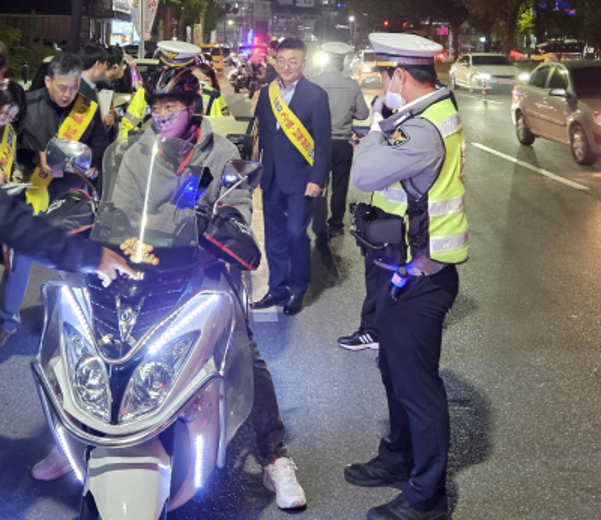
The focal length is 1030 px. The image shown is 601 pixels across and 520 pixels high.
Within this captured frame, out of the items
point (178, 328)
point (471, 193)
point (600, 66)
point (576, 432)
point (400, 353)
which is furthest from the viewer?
point (600, 66)

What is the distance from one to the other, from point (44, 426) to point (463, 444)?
84.9 inches

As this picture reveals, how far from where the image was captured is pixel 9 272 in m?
6.49

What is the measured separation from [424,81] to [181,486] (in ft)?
6.19

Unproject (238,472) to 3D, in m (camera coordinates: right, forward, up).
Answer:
(-0.29, 4.78, -0.99)

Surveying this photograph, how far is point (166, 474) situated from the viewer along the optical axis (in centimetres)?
338

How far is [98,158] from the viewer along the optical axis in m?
7.04

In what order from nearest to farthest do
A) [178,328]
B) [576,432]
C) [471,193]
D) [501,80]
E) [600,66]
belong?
[178,328]
[576,432]
[471,193]
[600,66]
[501,80]

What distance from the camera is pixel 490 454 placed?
5149 millimetres

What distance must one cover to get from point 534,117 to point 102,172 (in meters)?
15.9

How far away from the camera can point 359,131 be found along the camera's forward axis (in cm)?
474

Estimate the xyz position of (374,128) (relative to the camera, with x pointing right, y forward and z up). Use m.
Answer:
(0.30, 4.28, 0.54)

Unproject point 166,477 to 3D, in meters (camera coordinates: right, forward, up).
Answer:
(-0.44, 3.37, -0.72)

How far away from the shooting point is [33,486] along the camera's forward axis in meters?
4.55

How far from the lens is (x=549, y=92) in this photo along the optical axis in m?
17.9

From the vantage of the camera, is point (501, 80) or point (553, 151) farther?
point (501, 80)

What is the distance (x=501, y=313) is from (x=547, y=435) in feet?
8.52

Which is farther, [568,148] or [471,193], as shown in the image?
[568,148]

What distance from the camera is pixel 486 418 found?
18.6 ft

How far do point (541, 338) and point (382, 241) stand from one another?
130 inches

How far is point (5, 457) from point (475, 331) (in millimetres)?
3765

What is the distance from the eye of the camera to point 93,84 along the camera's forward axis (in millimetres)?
7478

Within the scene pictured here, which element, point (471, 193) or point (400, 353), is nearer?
point (400, 353)
